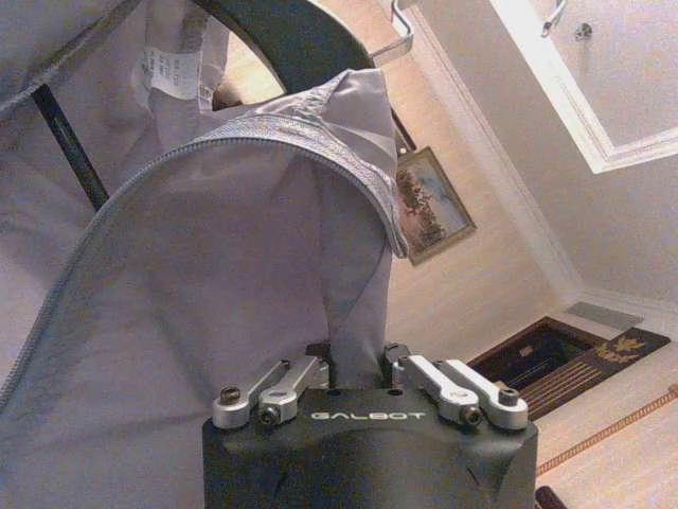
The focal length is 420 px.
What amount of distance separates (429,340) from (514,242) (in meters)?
1.13

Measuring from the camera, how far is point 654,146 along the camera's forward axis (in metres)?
2.12

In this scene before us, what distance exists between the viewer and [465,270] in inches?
142.09

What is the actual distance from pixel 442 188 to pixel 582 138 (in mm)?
1205

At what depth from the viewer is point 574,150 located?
8.599 ft

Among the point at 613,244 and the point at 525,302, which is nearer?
the point at 613,244

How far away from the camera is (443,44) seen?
3431mm

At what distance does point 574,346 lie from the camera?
9.882ft

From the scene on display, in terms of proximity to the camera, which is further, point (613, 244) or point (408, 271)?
point (408, 271)

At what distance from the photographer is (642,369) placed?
2.29 meters

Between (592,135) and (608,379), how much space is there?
1.45 m

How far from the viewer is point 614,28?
1987 mm

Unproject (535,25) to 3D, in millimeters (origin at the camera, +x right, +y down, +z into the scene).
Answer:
(1186, -1363, 2412)

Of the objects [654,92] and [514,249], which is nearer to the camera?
[654,92]

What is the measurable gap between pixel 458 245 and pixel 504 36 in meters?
1.63

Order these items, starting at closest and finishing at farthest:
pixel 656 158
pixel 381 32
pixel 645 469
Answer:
pixel 645 469
pixel 656 158
pixel 381 32

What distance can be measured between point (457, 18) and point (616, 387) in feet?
8.77

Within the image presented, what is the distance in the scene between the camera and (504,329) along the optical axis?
11.892 feet

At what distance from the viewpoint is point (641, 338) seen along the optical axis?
2.50 metres

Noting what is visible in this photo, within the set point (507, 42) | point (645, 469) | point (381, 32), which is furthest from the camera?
point (381, 32)

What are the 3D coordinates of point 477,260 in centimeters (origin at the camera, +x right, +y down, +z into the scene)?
(124.8, 2.4, 360.3)

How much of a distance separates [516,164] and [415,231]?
999mm

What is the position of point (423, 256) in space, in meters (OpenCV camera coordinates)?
(0.776, -0.013, 3.604)
